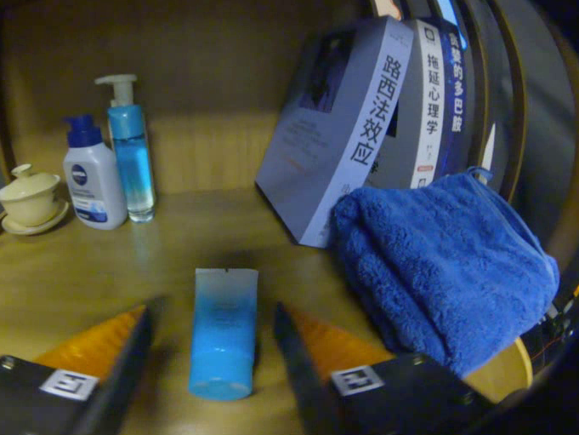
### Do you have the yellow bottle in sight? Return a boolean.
False

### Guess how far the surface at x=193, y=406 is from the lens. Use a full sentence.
Seen from the camera, the surface at x=193, y=406 lies at a depth of 10.6 cm.

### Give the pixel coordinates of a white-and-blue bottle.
x=93, y=183

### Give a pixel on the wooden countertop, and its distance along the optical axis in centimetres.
x=73, y=282, 16.9 cm

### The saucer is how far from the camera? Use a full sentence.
The distance between the lens and the saucer is 20.5 cm.

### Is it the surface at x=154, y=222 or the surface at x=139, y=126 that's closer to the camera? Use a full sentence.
The surface at x=154, y=222 and the surface at x=139, y=126 differ in depth, and the closer of them is the surface at x=139, y=126.

